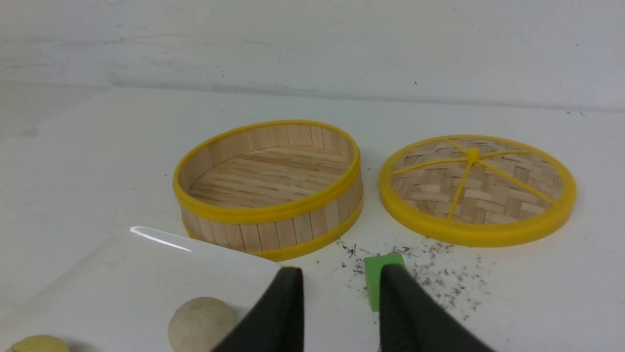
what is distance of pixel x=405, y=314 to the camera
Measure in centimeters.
Roughly 8.9 cm
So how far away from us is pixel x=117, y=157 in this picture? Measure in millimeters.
Roughly 730 mm
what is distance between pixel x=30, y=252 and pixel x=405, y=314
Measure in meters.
Roughly 0.578 m
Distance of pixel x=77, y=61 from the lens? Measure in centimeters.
Roughly 109.4 cm
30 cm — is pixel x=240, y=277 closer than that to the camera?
No
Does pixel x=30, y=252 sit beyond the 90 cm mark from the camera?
No
